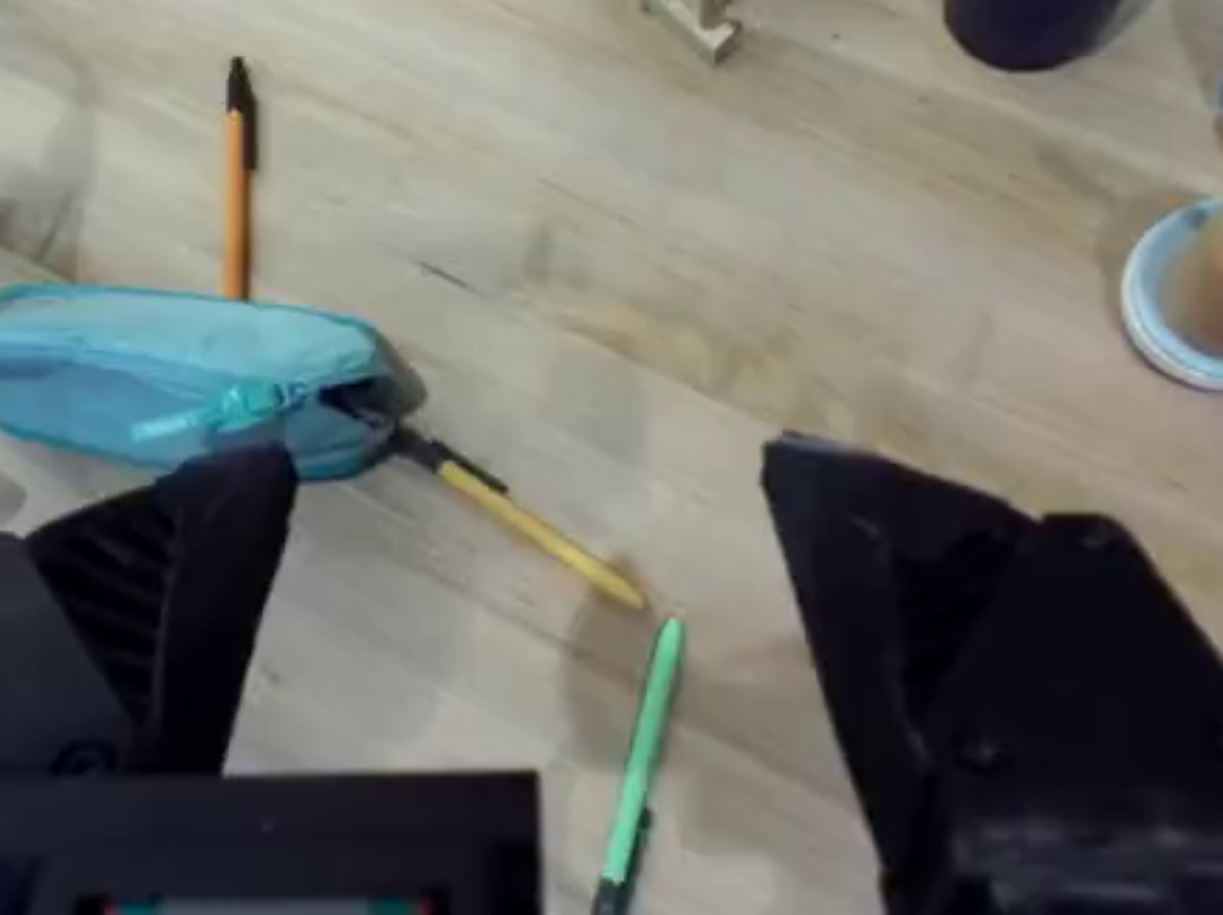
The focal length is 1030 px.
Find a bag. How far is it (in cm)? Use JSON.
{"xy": [136, 377], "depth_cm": 43.7}
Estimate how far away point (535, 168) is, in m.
0.52
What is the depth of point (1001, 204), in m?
0.48
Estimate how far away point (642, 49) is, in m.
0.53
